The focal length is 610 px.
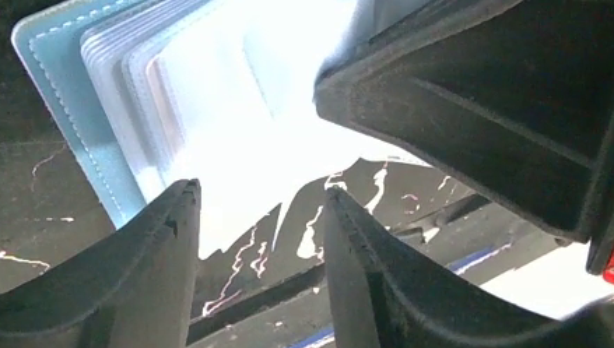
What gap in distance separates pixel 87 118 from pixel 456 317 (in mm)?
106

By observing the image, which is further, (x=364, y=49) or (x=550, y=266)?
(x=550, y=266)

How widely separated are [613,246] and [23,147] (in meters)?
0.137

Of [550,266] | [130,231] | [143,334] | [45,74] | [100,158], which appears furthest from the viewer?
[550,266]

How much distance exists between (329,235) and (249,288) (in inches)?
5.83

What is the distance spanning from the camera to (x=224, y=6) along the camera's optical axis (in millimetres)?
138

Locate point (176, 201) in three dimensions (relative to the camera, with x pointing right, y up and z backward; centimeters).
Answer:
(-2.8, -0.6, -12.7)

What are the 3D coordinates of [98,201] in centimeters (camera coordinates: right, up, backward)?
(-6.2, -0.8, -17.7)

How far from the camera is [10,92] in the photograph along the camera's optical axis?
133mm

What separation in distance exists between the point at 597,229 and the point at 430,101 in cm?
4.9

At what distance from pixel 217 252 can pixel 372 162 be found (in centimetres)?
7.0

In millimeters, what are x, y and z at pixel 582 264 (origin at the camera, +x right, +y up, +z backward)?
(237, -78, -546)

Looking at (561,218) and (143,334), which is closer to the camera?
(143,334)

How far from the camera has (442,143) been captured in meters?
0.164

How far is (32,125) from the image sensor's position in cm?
14.4

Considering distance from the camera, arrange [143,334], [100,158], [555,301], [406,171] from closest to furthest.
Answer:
[143,334] < [100,158] < [406,171] < [555,301]

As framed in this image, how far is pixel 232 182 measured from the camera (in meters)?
0.184

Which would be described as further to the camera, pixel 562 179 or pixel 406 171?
pixel 406 171

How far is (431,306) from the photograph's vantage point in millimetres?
77

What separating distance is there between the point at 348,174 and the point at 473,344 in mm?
198

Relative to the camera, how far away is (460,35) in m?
0.142

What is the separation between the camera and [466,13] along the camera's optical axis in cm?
13.1

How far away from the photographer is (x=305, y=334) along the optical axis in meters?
0.360
